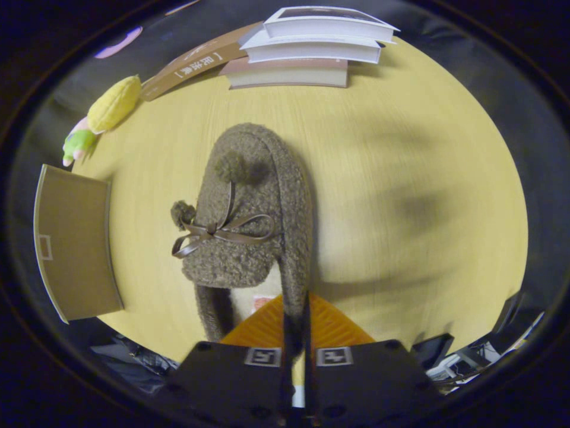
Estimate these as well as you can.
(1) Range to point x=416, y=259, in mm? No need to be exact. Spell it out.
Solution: One hundred fifty-two millimetres.
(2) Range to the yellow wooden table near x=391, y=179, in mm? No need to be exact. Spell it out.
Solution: One hundred sixty-six millimetres.
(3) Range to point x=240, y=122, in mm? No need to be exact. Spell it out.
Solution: Two hundred nine millimetres.
